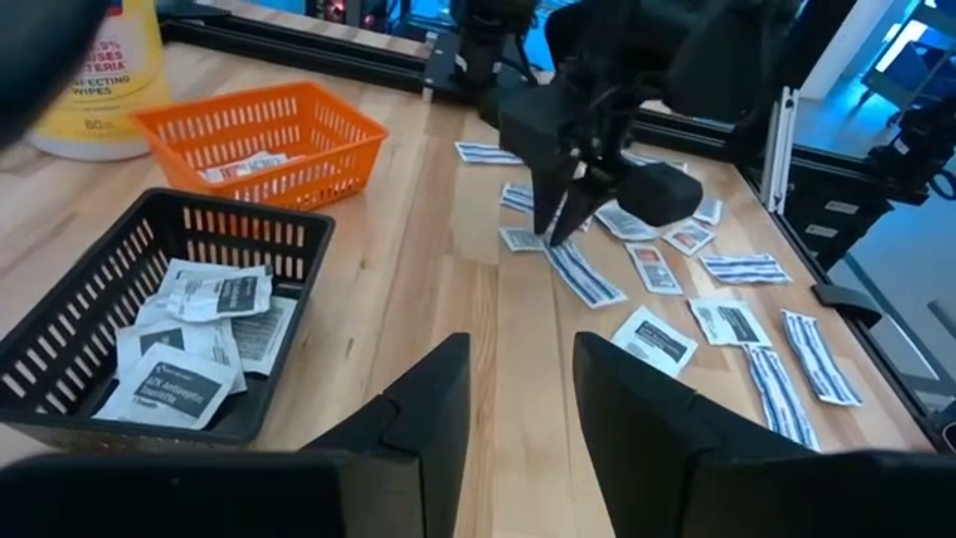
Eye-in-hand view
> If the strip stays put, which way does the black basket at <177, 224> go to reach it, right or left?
right
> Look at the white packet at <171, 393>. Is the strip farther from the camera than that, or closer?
farther
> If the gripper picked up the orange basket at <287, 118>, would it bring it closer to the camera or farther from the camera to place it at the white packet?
closer
